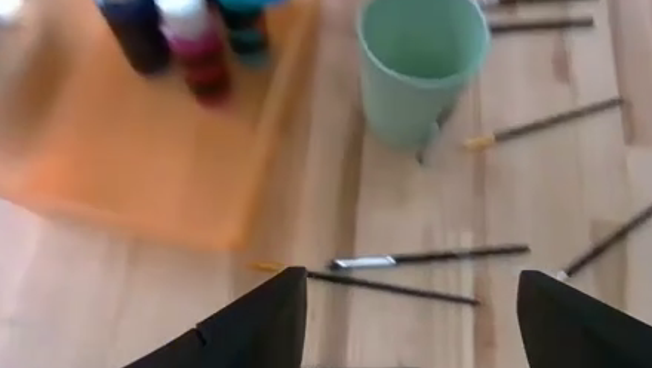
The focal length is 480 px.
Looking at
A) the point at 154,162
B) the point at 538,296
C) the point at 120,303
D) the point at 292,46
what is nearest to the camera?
the point at 538,296

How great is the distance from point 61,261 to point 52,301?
2.8cm

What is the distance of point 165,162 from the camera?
37.6 centimetres

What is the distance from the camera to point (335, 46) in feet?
1.385

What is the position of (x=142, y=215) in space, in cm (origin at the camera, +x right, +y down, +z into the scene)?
(-13.1, 2.4, 36.0)

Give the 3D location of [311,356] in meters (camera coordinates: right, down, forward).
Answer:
(-0.009, 0.117, 0.320)

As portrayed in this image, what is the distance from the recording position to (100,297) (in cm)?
33.6

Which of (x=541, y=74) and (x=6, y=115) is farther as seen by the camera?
(x=541, y=74)

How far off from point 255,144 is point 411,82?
149 millimetres

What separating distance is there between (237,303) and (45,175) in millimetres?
340

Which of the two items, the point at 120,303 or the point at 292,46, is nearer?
the point at 120,303

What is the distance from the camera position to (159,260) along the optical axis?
0.347 metres

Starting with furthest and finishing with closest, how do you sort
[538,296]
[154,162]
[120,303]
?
[154,162], [120,303], [538,296]

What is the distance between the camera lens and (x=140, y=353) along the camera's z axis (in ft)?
1.054

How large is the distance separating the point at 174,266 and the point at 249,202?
0.227 ft

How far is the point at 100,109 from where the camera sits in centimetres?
39.3

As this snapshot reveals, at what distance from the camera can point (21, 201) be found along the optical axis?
36.3 centimetres

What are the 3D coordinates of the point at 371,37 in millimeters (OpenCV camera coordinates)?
(31, -97, 327)

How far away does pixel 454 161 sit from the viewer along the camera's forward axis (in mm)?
380

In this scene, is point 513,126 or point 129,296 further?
point 513,126

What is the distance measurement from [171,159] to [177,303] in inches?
4.33

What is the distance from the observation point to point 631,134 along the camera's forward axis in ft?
1.288

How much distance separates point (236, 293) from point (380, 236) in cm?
11.0
